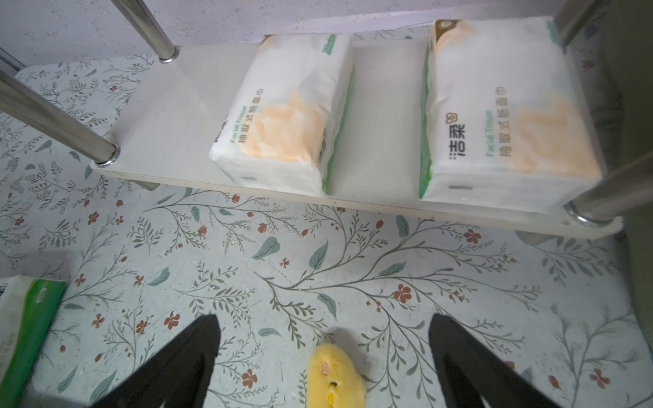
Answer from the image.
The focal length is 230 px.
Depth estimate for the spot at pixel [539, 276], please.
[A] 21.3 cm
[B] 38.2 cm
A
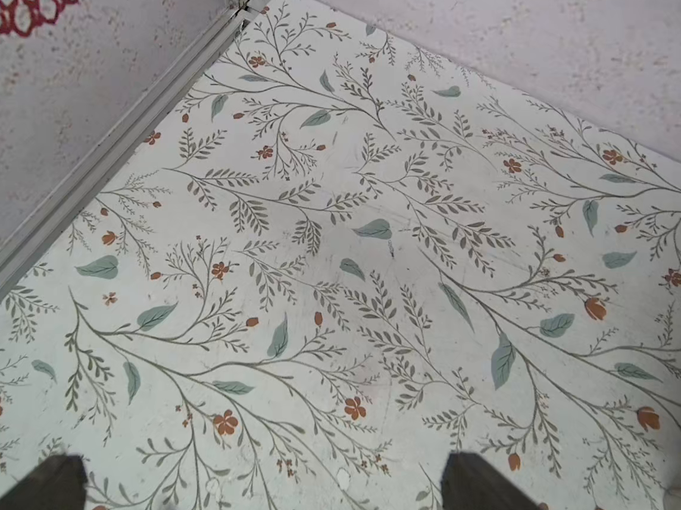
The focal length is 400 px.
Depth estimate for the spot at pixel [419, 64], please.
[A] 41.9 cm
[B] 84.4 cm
A
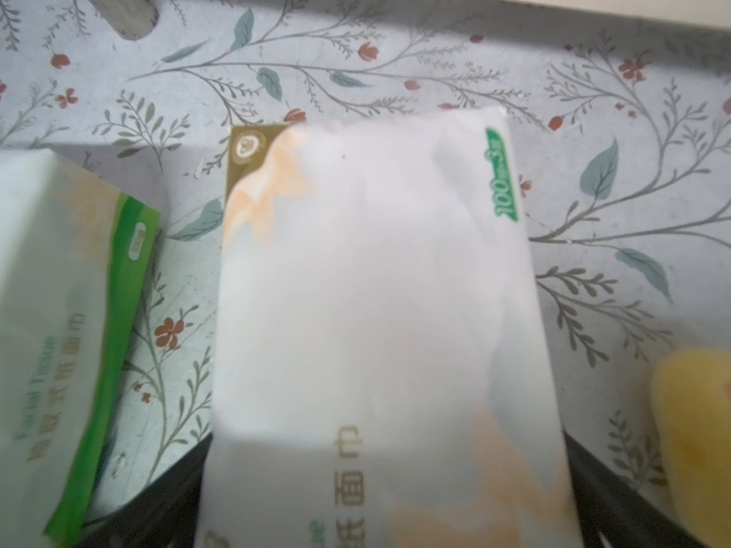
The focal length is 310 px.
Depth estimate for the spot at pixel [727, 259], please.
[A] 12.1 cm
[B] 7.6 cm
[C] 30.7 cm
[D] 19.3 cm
A
